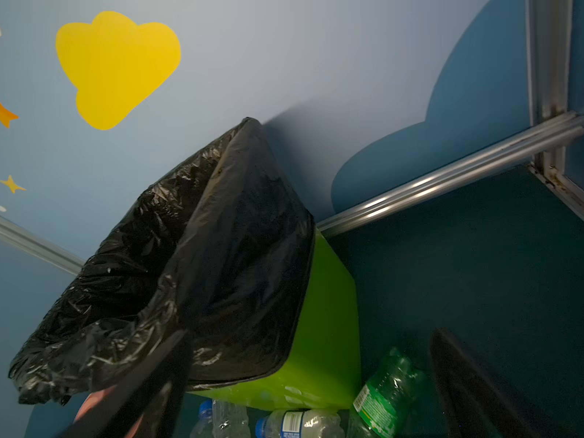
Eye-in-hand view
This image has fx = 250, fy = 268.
1. Of the surface at (567, 276) and the surface at (107, 124), which has the smaller depth?
the surface at (567, 276)
2. Is the surface at (467, 211) nearer the camera than the surface at (104, 177) is? (yes/no)
yes
3. depth of the surface at (69, 383)
Roughly is fine. Don't use digits.
eight inches
4. What distance separates the surface at (288, 147) from the camera? Roughly is fine. Don't use digits.
nineteen inches
